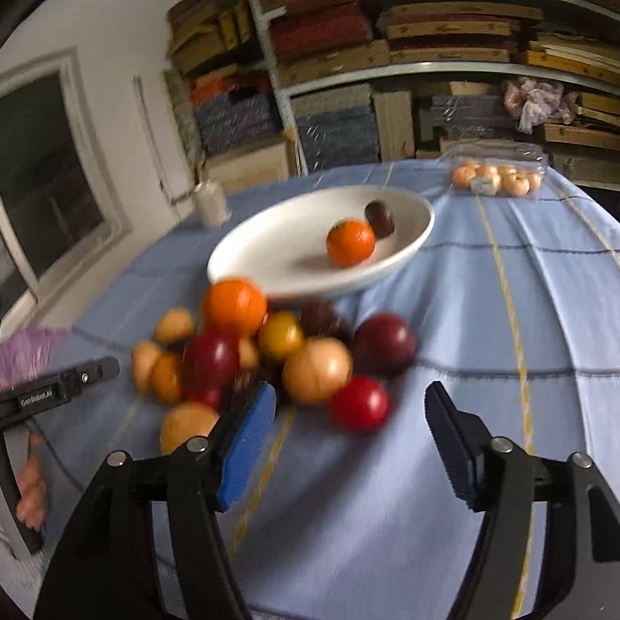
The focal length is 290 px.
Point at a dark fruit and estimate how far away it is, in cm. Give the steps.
Location: (383, 347)
Edge pixels: (353, 340), (416, 347)
Apparent size = √((416 - 353)² + (347 - 340)²) = 63 px
Actual size ≈ 4.0 cm
Distance from the camera = focal length × actual size / apparent size = 290 × 4.0 / 63 = 18.4 cm
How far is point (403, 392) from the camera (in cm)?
16.8
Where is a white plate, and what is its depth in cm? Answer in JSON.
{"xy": [277, 248], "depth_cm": 36.0}
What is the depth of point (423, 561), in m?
0.098
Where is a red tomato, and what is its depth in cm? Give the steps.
Location: (359, 405)
Edge pixels: (338, 424), (383, 387)
Apparent size = √((383 - 338)² + (424 - 387)²) = 58 px
Actual size ≈ 3.2 cm
Distance from the camera = focal length × actual size / apparent size = 290 × 3.2 / 58 = 16.0 cm
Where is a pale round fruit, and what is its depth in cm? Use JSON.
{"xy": [187, 420], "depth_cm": 14.9}
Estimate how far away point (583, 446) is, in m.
0.117
